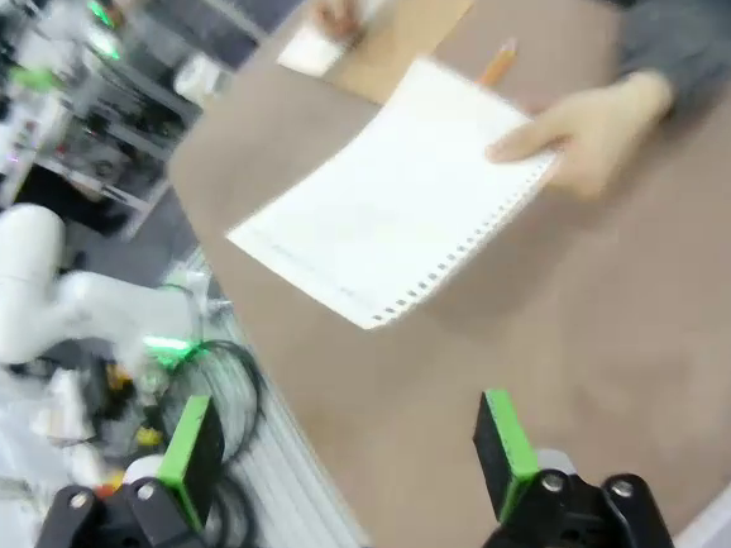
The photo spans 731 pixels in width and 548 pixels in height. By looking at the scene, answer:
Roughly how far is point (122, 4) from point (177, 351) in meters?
1.79

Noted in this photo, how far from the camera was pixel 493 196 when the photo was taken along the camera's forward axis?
28.1 cm

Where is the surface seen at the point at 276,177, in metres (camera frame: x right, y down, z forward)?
(-0.122, -0.132, 0.611)

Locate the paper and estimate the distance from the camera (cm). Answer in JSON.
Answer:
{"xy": [386, 200], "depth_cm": 29.1}

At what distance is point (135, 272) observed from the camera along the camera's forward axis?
2400 millimetres

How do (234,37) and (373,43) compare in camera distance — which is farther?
(234,37)

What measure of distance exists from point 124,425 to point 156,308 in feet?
1.06

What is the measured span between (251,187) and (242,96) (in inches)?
8.08

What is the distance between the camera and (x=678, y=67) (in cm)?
28.1

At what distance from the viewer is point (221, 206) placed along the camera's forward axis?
65.8 cm

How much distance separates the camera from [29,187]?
2065mm

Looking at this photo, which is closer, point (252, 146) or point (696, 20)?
point (696, 20)

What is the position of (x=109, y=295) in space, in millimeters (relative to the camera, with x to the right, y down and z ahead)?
(-425, 35, 681)

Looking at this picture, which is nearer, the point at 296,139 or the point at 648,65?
the point at 648,65

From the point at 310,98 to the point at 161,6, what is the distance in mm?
1921

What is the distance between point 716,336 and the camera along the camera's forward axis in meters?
0.29

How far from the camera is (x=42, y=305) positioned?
577mm

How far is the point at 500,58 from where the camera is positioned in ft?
1.54
